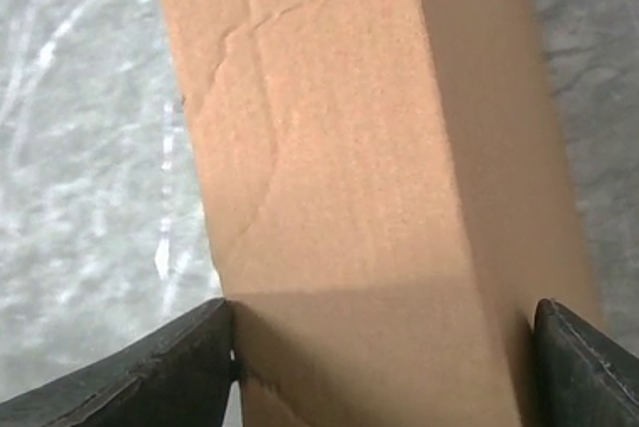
How far away is the cardboard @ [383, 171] from the hand's fingertips?
=> 3.5 centimeters.
